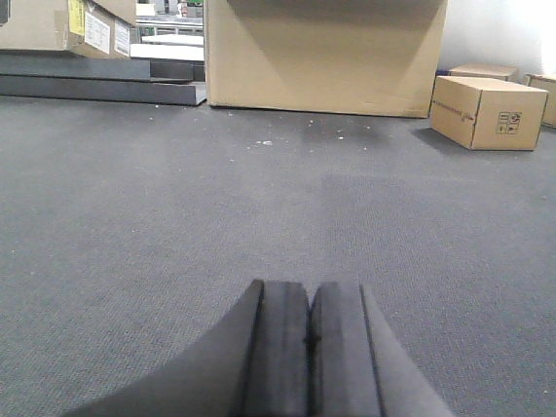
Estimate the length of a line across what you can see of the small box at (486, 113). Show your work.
Physical span: about 18.8 cm
Endpoints: (432, 111), (542, 116)
Apparent span = sqrt((542 - 432)^2 + (116 - 111)^2) = 110 px
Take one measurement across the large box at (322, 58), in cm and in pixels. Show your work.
Physical span: about 44.0 cm
Endpoints: (206, 58), (437, 58)
Apparent span = 437 - 206 = 231 px
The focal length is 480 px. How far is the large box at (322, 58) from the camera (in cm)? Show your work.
Depth = focal length * physical span / apparent span = 480 * 44.0 / 231 = 91.4 cm
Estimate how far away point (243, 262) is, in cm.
40.5
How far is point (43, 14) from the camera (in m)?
0.87
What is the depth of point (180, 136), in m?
0.75
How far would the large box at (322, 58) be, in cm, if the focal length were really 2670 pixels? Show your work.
Depth = focal length * physical span / apparent span = 2670 * 44.0 / 231 = 508.6 cm
